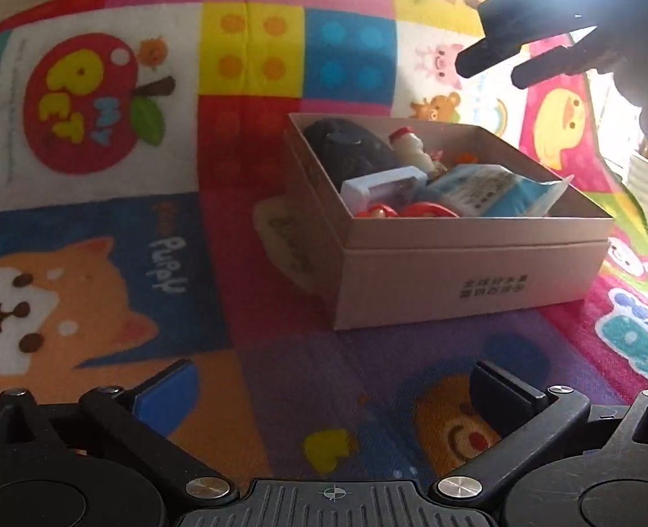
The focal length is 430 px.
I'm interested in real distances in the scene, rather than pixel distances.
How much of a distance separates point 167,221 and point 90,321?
0.12 metres

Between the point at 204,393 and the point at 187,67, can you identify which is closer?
the point at 204,393

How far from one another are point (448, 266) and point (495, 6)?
13.9cm

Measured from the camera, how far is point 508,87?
46.5cm

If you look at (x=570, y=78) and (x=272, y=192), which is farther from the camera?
(x=570, y=78)

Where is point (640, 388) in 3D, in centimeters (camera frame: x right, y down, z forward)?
(19.7, 7.9, 20.5)

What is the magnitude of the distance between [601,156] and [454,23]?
350 millimetres

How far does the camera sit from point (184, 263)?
0.27 meters

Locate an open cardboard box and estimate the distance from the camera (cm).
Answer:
[446,272], 22.4 cm

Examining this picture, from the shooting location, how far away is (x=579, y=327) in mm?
252

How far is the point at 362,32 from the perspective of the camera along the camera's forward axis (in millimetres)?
389

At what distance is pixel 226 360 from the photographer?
0.21m

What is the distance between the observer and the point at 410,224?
204 millimetres

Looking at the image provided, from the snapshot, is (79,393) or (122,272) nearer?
(79,393)

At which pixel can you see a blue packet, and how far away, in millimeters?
(486,191), 261 millimeters

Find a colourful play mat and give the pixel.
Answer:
(103, 254)

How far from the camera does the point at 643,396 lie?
0.255 feet

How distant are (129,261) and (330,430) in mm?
176

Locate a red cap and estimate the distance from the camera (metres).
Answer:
(401, 133), 0.364 metres

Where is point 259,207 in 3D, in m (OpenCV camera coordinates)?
(-0.053, -0.046, 0.347)

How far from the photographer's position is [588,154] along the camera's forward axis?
1.832 feet
